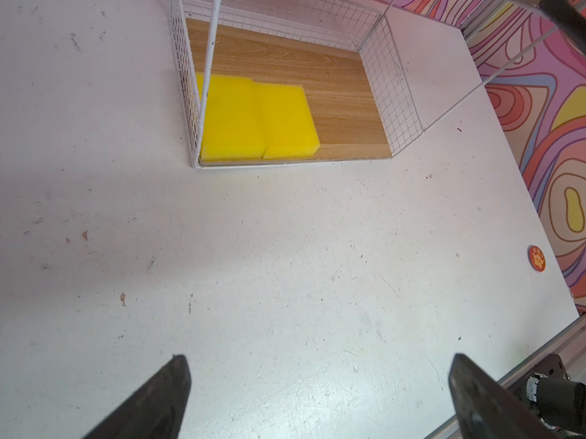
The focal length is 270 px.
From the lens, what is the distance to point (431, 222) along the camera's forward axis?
43.9cm

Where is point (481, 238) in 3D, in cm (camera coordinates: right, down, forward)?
(34.6, 3.2, 47.3)

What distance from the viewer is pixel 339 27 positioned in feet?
1.62

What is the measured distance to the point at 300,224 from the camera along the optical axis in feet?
1.15

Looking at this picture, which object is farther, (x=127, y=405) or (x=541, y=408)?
(x=541, y=408)

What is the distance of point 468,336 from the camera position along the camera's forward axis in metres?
0.40

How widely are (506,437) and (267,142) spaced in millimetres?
302

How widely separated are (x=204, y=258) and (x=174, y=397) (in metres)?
0.22

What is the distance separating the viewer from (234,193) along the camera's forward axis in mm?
331

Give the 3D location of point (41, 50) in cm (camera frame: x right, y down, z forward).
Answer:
(-25.2, -16.0, 30.3)

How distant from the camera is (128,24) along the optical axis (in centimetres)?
34.5

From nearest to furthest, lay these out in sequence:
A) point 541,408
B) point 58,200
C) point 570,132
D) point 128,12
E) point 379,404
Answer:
point 58,200, point 379,404, point 128,12, point 541,408, point 570,132

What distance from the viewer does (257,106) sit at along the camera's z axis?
1.074ft

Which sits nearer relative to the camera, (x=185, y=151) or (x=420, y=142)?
(x=185, y=151)

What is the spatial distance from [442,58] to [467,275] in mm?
476

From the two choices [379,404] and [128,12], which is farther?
[128,12]

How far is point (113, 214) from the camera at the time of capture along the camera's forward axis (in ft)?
0.93

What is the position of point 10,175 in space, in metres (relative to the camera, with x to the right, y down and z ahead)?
(-0.244, -0.036, 0.264)

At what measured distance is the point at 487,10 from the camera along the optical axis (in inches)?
26.10

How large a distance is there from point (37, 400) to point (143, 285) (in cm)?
9.9

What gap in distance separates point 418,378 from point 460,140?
436mm

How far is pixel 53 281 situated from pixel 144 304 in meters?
0.07

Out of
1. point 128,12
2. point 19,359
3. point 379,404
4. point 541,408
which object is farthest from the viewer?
point 541,408
